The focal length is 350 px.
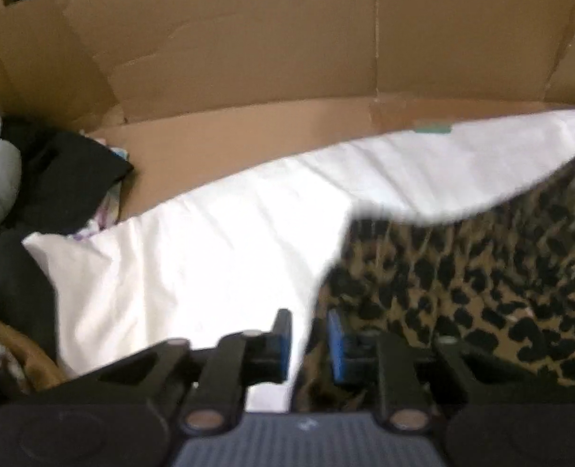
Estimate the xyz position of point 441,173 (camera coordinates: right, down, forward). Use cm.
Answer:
(12.9, -5.1, 26.9)

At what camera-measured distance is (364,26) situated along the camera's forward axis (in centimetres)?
27.4

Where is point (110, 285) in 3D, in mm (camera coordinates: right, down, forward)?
(-140, 41, 247)

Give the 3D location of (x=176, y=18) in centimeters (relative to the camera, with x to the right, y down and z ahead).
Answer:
(-10.7, -20.1, 26.9)

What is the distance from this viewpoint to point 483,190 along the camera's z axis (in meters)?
0.256

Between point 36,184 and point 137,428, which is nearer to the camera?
point 137,428

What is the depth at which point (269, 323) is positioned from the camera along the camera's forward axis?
0.233m

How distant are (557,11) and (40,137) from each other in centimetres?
55.8

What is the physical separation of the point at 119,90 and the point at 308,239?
0.933 ft

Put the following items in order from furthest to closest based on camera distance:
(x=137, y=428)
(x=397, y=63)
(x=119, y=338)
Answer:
(x=397, y=63) → (x=119, y=338) → (x=137, y=428)

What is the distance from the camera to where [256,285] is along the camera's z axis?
0.807 ft

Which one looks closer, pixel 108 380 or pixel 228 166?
pixel 108 380

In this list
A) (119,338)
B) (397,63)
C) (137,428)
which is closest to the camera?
(137,428)

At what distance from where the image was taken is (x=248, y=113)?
0.359 metres

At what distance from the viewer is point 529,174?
10.11 inches

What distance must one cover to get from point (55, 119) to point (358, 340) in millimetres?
435

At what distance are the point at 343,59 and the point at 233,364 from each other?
315 mm

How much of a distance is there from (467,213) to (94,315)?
30.2 centimetres

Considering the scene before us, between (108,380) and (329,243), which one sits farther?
(329,243)

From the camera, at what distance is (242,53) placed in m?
0.309

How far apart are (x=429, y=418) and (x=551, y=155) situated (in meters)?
0.328

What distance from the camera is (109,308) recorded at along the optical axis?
239mm

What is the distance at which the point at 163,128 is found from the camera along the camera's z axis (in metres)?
0.370
